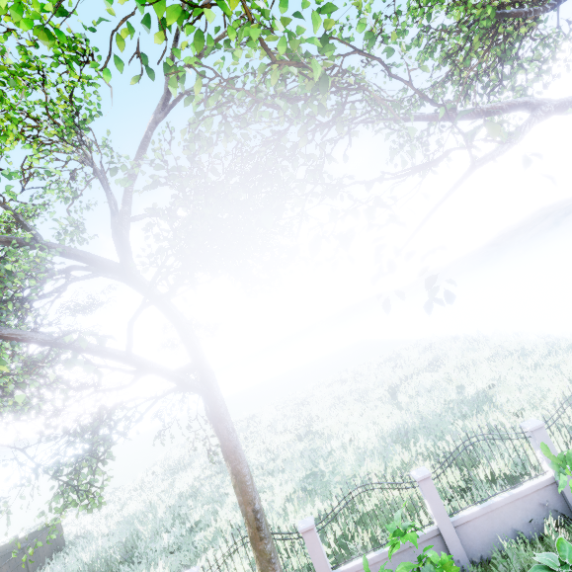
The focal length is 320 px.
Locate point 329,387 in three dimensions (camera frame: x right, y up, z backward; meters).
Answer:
(4.83, -11.40, -35.60)

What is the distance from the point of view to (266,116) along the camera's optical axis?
3.11 metres

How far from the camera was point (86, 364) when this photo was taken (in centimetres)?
288

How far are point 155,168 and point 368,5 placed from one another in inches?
203

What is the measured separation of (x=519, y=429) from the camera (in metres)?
12.7

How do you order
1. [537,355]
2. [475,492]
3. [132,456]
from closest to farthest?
[475,492] → [537,355] → [132,456]

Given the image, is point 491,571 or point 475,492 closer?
point 491,571

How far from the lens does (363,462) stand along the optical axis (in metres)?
15.1

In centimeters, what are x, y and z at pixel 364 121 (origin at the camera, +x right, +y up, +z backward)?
(99, 210, -403)

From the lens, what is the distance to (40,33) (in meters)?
3.01

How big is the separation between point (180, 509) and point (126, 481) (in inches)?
772

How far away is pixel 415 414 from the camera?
64.3ft

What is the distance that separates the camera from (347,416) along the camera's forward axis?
75.8 feet

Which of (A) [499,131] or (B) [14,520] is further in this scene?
(B) [14,520]

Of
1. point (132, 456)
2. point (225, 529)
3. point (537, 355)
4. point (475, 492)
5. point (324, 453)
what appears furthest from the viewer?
point (132, 456)

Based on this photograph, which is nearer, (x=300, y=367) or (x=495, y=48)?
(x=495, y=48)

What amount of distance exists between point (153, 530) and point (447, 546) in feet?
51.0

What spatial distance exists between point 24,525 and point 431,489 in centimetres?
4443

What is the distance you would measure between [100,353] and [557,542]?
1052 centimetres

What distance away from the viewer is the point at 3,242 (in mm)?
7856

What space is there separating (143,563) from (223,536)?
3603 mm

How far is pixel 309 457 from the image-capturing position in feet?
64.4

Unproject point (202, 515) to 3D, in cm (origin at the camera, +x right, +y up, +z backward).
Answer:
(-476, -1293, -1783)
